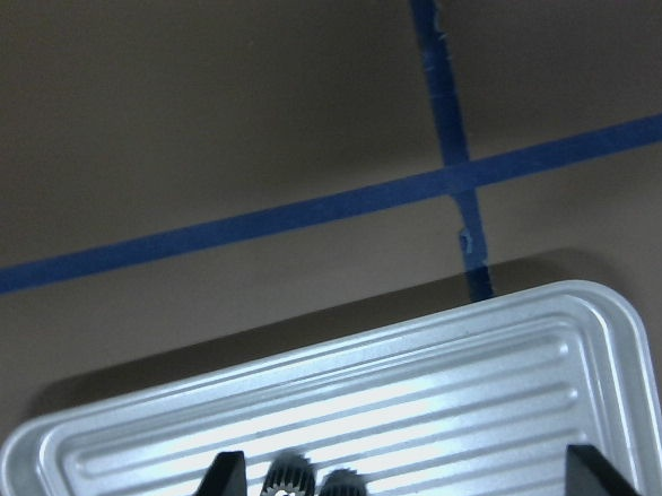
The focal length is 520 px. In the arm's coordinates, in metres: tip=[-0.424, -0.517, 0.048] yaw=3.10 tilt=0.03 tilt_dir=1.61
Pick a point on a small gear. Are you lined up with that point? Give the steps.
Small gear: at (287, 492)
Spot straight below the gripper: (393, 398)
Offset right in the picture ≈ -0.044 m
Offset up in the picture ≈ -0.036 m
Picture right, in the arm's axes = (cos(yaw), sin(yaw)) = (cos(3.10), sin(3.10)) = (-0.999, 0.042)
Picture up, in the arm's axes = (-sin(yaw), cos(yaw)) = (-0.042, -0.999)
Move = offset right · picture right + offset up · picture up = -0.044 · (-0.999, 0.042) + (-0.036) · (-0.042, -0.999) = (0.045, 0.034) m
New position = tip + move = (-0.424, -0.517) + (0.045, 0.034) = (-0.379, -0.483) m
Distance to move = √(0.045² + 0.034²) = 0.056 m
Lined up (within 0.02 m)? 0.056 ≥ 0.02, so no
